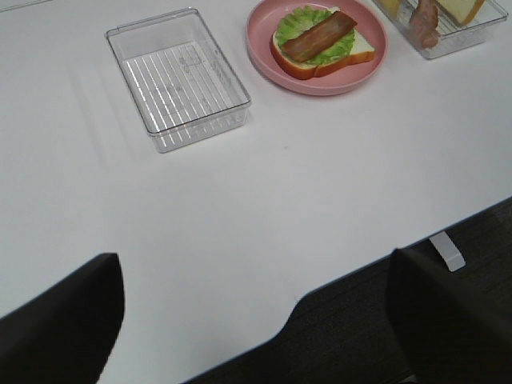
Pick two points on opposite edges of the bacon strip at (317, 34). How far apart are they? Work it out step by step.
Real size ~ 3.9 cm
Opposite edges: (313, 26), (326, 48)
Size in pixels = sqrt((326 - 313)**2 + (48 - 26)**2) = 26 px
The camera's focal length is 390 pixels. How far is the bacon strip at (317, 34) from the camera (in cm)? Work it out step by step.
Distance = focal length * real size / size in pixels = 390 * 3.9 / 26 = 58.5 cm
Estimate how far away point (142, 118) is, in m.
0.470
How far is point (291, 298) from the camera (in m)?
0.417
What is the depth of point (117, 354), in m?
0.381
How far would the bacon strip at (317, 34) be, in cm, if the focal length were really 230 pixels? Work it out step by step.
Distance = focal length * real size / size in pixels = 230 * 3.9 / 26 = 34.5 cm
